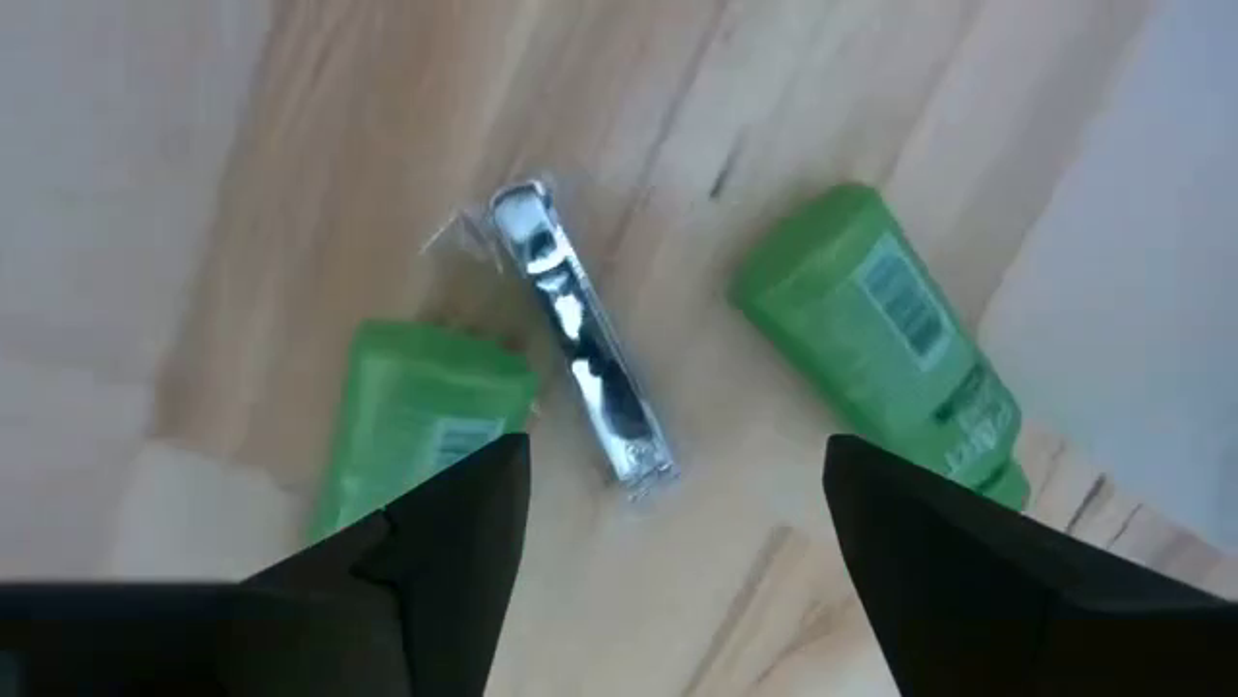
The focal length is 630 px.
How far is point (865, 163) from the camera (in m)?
0.15
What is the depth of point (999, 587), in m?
0.06
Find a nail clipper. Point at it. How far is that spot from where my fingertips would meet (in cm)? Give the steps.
Where the fingertips would meet: at (681, 459), depth: about 10.9 cm
Nail clipper: at (577, 363), depth: about 13.8 cm
Forward = object depth - fingertip depth = 13.8 - 10.9 = 2.9 cm
Right of the fingertips: about -2.0 cm
Down from the fingertips: about -1.6 cm
Distance = sqrt(forward^2 + right^2 + down^2) = sqrt(2.9^2 + (-2.0)^2 + (-1.6)^2) = 3.9 cm
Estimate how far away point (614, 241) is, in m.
0.14
